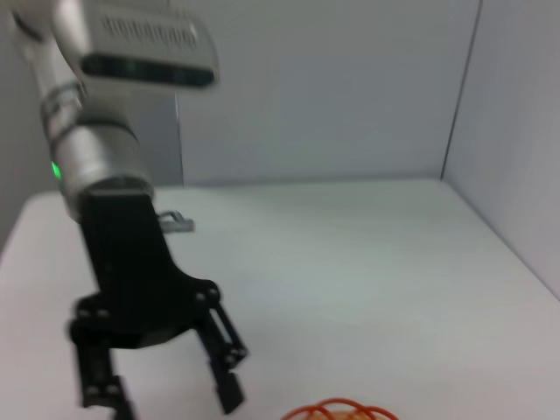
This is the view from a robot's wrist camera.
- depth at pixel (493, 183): 0.705 meters
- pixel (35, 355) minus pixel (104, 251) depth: 0.173 meters
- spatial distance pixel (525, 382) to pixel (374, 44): 0.475 meters
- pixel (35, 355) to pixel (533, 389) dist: 0.443 meters
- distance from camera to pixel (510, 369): 0.484 meters
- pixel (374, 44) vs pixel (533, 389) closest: pixel (533, 389)
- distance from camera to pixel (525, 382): 0.471 meters
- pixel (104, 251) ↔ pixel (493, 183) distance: 0.550 meters
